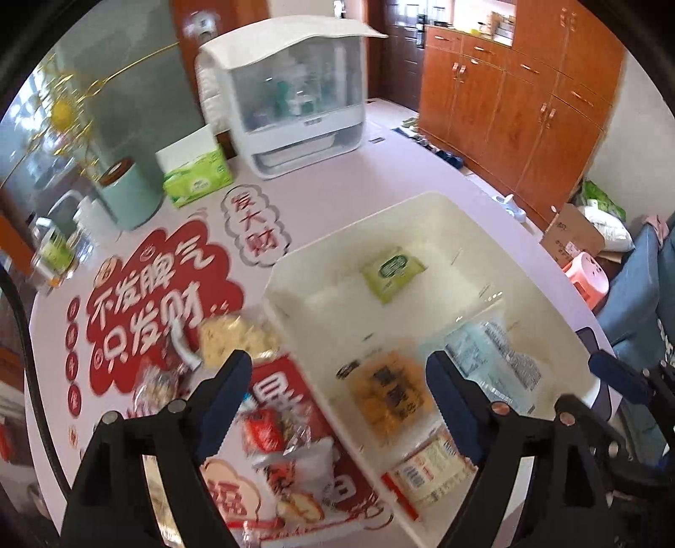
Distance of the spot at pixel (441,455) from the lens? Tell me briefly.

7.9 inches.

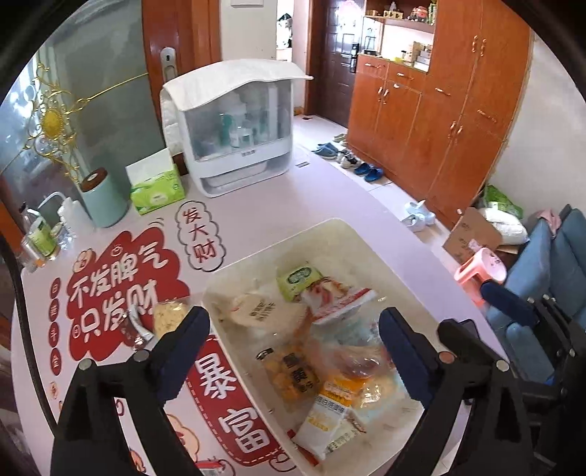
Distance of the spot at pixel (191,285) from the lens? Tell me briefly.

14.4 inches.

